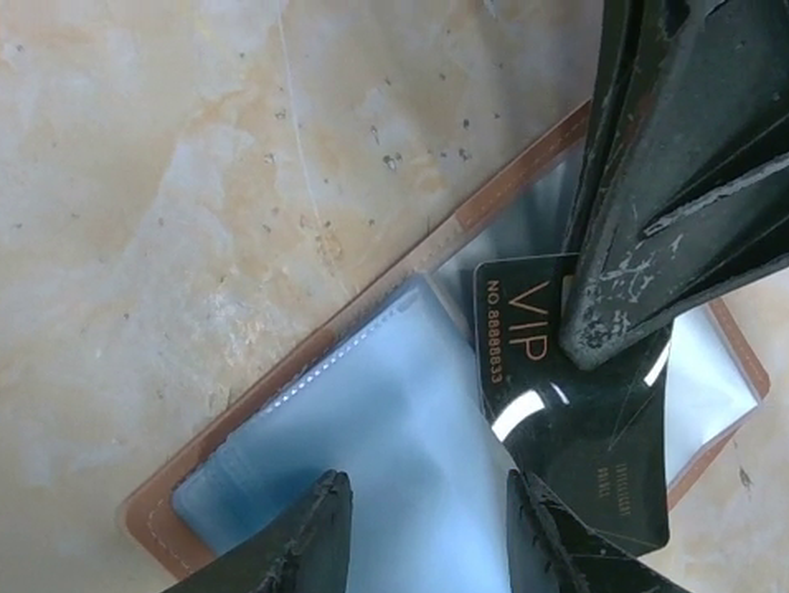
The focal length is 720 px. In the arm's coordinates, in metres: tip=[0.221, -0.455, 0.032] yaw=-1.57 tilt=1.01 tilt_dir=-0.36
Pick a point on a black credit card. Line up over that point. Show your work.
Black credit card: pixel (576, 420)
Going straight down, the gripper lands at: (398, 485)
Gap right in the picture ≈ 0.049 m
Gap up in the picture ≈ 0.015 m
Picture right, in the arm's axes = (cos(yaw), sin(yaw)) = (cos(-1.57), sin(-1.57)) = (0.001, -1.000)
Picture up, in the arm's axes = (-sin(yaw), cos(yaw)) = (1.000, 0.001)
Move = gap right × picture right + gap up × picture up = 0.049 × (0.001, -1.000) + 0.015 × (1.000, 0.001) = (0.015, -0.049) m
Goal = tip + move = (0.221, -0.455) + (0.015, -0.049) = (0.236, -0.504) m
Distance to move = √(0.015² + (-0.049)²) = 0.051 m
Lined up already (within 0.02 m)? 0.051 ≥ 0.02, so no
